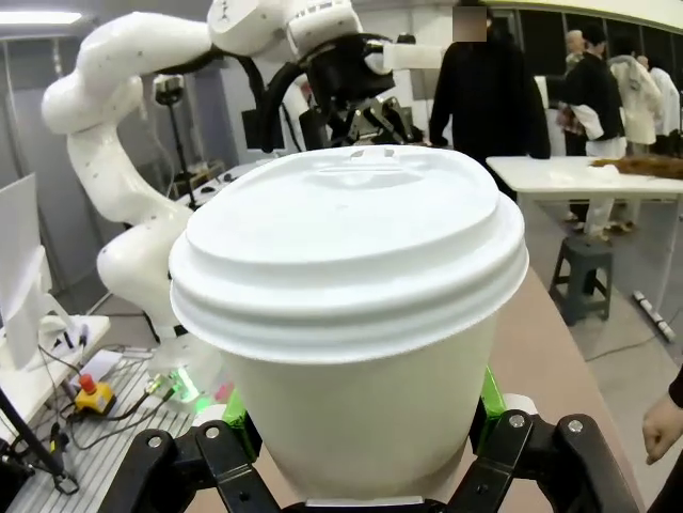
Pixel column 48, row 68 is at a depth of 244 cm.
The vector from pixel column 77, row 297 to pixel column 485, row 106 has a length of 354 cm.
Relative to the camera, pixel column 77, row 297 sits at a depth of 296 cm.
